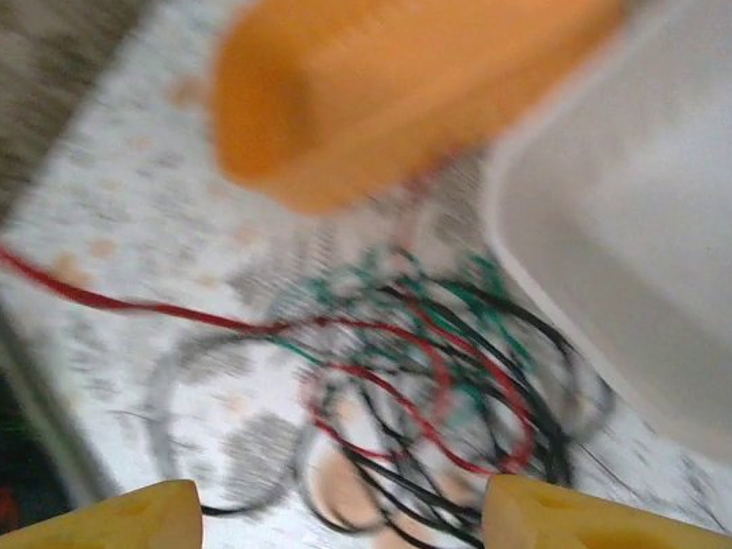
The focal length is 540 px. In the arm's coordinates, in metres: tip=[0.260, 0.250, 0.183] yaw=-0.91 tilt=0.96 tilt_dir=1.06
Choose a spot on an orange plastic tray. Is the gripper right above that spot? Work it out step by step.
Orange plastic tray: pixel (354, 75)
Spot straight below the gripper: (532, 518)
Gap right in the picture ≈ -0.073 m
Gap up in the picture ≈ 0.294 m
Picture right, in the arm's axes = (cos(yaw), sin(yaw)) = (cos(-0.91), sin(-0.91)) = (0.614, -0.790)
Picture up, in the arm's axes = (-sin(yaw), cos(yaw)) = (0.790, 0.614)
Move = gap right × picture right + gap up × picture up = -0.073 × (0.614, -0.790) + 0.294 × (0.790, 0.614) = (0.187, 0.238) m
Goal = tip + move = (0.260, 0.250) + (0.187, 0.238) = (0.447, 0.488) m
Distance to move = √(0.187² + 0.238²) = 0.303 m
Lined up (within 0.02 m)? 0.303 ≥ 0.02, so no
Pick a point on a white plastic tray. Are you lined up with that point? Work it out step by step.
White plastic tray: pixel (627, 197)
Spot straight below the gripper: (532, 518)
Gap right in the picture ≈ 0.069 m
Gap up in the picture ≈ 0.140 m
Picture right, in the arm's axes = (cos(yaw), sin(yaw)) = (cos(-0.91), sin(-0.91)) = (0.614, -0.790)
Picture up, in the arm's axes = (-sin(yaw), cos(yaw)) = (0.790, 0.614)
Move = gap right × picture right + gap up × picture up = 0.069 × (0.614, -0.790) + 0.140 × (0.790, 0.614) = (0.153, 0.031) m
Goal = tip + move = (0.260, 0.250) + (0.153, 0.031) = (0.413, 0.281) m
Distance to move = √(0.153² + 0.031²) = 0.156 m
Lined up (within 0.02 m)? 0.156 ≥ 0.02, so no
